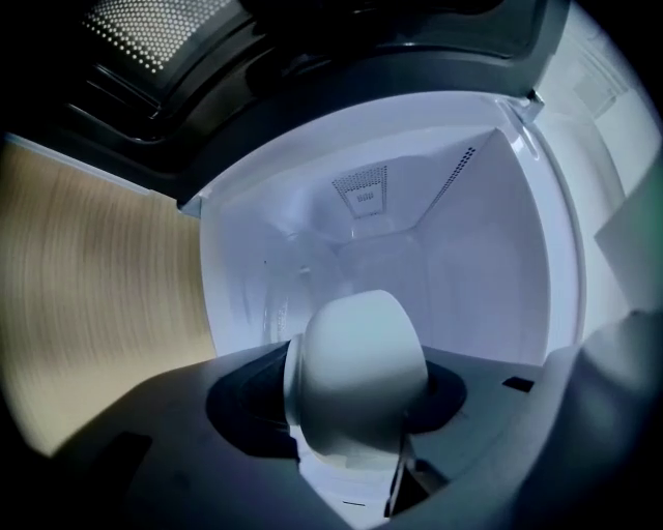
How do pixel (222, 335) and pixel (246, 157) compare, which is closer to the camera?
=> Pixel (246, 157)
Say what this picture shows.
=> A gripper is holding a plain white bowl-like or cup-like object in front of the open white cavity of what looks like a microwave.
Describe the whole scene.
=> A wide-angle view looks into the empty white interior of an open appliance that resembles a microwave, with perforated vents in its walls and a dark door with a mesh panel at the top. In the foreground, a gripper with dark pads holds a smooth white rounded vessel. A light wood-grain surface is visible on the left.
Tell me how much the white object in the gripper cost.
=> I can't tell its price from the photo.
